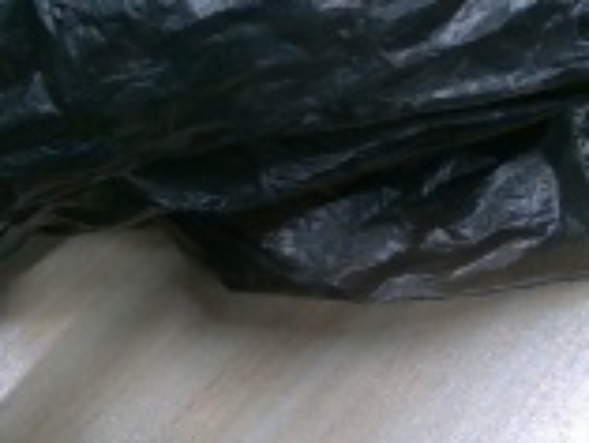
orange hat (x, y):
can't see any orange hat
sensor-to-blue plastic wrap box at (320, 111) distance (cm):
blue plastic wrap box not visible
